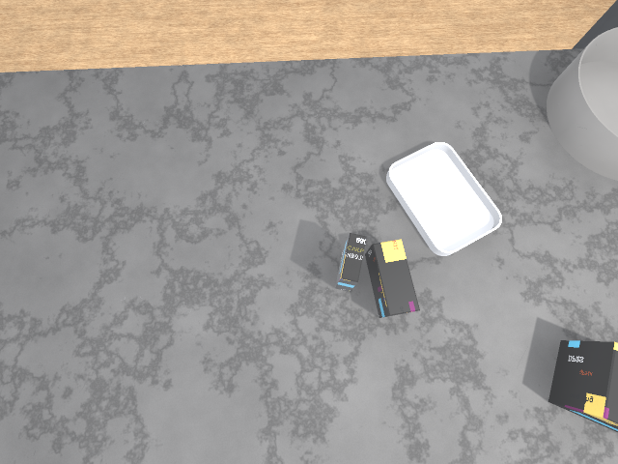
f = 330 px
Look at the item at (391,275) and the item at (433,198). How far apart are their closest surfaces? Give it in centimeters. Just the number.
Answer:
3.1
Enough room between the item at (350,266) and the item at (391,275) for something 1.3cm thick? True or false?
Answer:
false
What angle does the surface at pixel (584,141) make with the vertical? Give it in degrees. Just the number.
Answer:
1
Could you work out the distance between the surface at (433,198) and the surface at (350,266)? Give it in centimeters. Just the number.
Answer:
12.3
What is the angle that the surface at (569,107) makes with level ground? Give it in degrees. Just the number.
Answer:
89
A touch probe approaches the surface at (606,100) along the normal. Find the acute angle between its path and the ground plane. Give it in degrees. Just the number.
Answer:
90
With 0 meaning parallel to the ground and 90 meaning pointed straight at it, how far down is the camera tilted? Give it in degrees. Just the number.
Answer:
73
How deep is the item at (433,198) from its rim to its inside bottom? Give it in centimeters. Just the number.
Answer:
1.0
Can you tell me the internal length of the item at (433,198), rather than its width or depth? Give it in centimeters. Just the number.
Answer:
9.1
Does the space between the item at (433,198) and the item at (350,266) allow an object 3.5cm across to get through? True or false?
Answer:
true
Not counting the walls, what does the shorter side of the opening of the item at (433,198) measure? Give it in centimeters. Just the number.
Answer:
6.4
